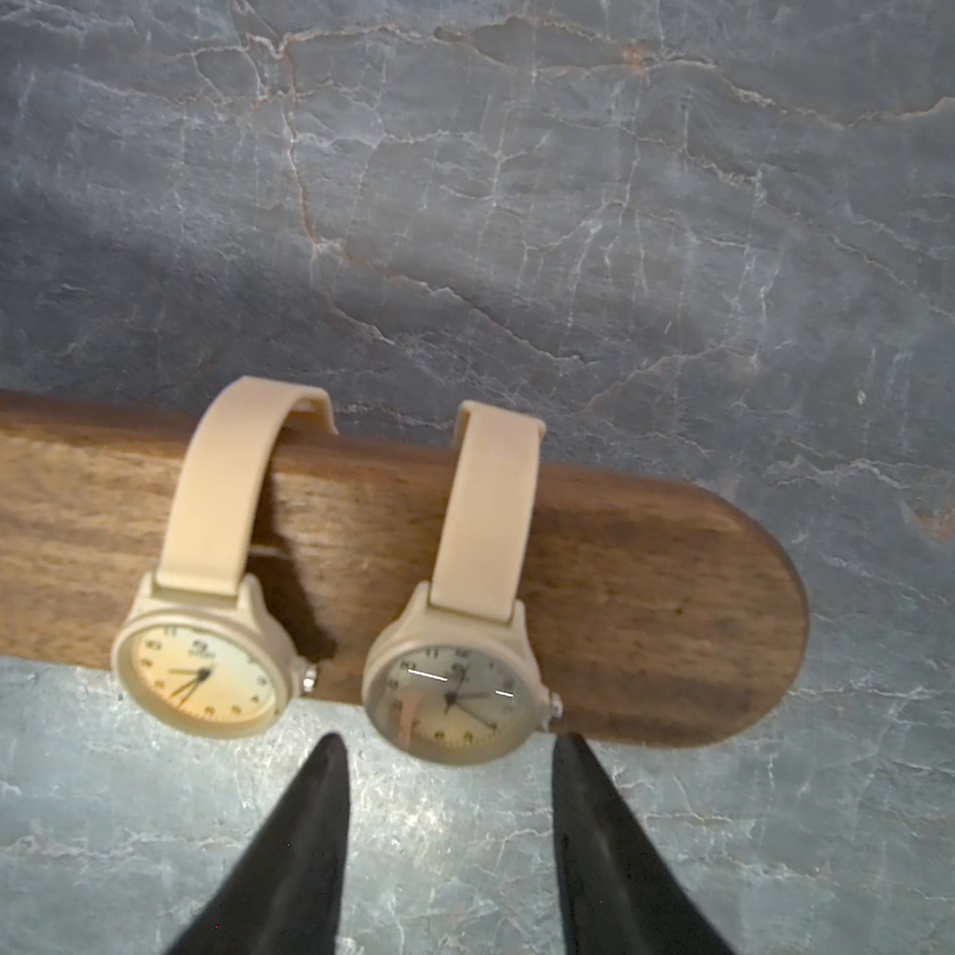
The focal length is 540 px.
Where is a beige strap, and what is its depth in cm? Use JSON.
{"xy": [231, 442], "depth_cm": 9.5}
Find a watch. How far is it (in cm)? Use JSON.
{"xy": [211, 668], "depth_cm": 9.2}
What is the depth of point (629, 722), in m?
0.105
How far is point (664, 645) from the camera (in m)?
0.100
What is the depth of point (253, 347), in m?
0.184
